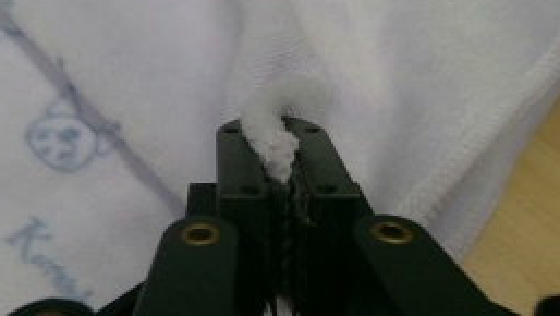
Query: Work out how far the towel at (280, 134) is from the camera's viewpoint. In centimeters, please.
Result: Approx. 9.7 centimeters
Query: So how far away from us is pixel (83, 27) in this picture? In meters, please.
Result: Approx. 0.142 meters
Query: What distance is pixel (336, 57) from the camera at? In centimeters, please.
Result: Approx. 16.1 centimeters
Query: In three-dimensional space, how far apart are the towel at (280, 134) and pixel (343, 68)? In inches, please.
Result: Approx. 2.7 inches
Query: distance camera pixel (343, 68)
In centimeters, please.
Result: Approx. 15.8 centimeters
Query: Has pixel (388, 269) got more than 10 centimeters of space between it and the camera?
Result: No
